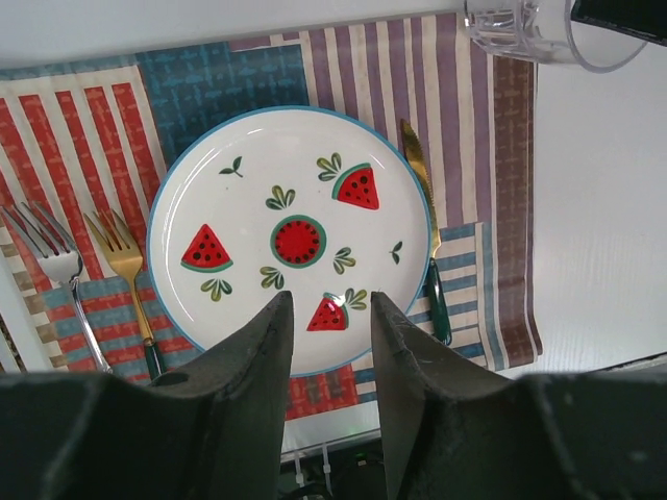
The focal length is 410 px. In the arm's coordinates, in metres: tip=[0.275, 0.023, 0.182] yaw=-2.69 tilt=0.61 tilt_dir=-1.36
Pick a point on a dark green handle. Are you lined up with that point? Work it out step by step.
Dark green handle: pixel (434, 285)
Where the gripper would land, going straight down: (297, 216)
Gap right in the picture ≈ 0.111 m
Gap up in the picture ≈ -0.065 m
Picture right, in the arm's axes = (cos(yaw), sin(yaw)) = (cos(-2.69), sin(-2.69)) = (-0.900, -0.436)
Picture up, in the arm's axes = (-sin(yaw), cos(yaw)) = (0.436, -0.900)
Move = gap right × picture right + gap up × picture up = 0.111 × (-0.900, -0.436) + (-0.065) × (0.436, -0.900) = (-0.128, 0.010) m
Goal = tip + move = (0.275, 0.023) + (-0.128, 0.010) = (0.147, 0.033) m
Distance to move = √((-0.128)² + 0.010²) = 0.128 m
Lined up (within 0.02 m)? 0.128 ≥ 0.02, so no
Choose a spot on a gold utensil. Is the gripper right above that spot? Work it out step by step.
Gold utensil: pixel (117, 242)
Where the gripper would land, going straight down: (297, 216)
Gap right in the picture ≈ -0.129 m
Gap up in the picture ≈ -0.013 m
Picture right, in the arm's axes = (cos(yaw), sin(yaw)) = (cos(-2.69), sin(-2.69)) = (-0.900, -0.436)
Picture up, in the arm's axes = (-sin(yaw), cos(yaw)) = (0.436, -0.900)
Move = gap right × picture right + gap up × picture up = -0.129 × (-0.900, -0.436) + (-0.013) × (0.436, -0.900) = (0.110, 0.068) m
Goal = tip + move = (0.275, 0.023) + (0.110, 0.068) = (0.385, 0.091) m
Distance to move = √(0.110² + 0.068²) = 0.129 m
Lined up (within 0.02 m)? 0.129 ≥ 0.02, so no
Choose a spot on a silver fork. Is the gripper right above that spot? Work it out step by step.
Silver fork: pixel (58, 259)
Where the gripper would land, going straight down: (297, 216)
Gap right in the picture ≈ -0.169 m
Gap up in the picture ≈ -0.024 m
Picture right, in the arm's axes = (cos(yaw), sin(yaw)) = (cos(-2.69), sin(-2.69)) = (-0.900, -0.436)
Picture up, in the arm's axes = (-sin(yaw), cos(yaw)) = (0.436, -0.900)
Move = gap right × picture right + gap up × picture up = -0.169 × (-0.900, -0.436) + (-0.024) × (0.436, -0.900) = (0.142, 0.095) m
Goal = tip + move = (0.275, 0.023) + (0.142, 0.095) = (0.417, 0.118) m
Distance to move = √(0.142² + 0.095²) = 0.171 m
Lined up (within 0.02 m)? 0.171 ≥ 0.02, so no
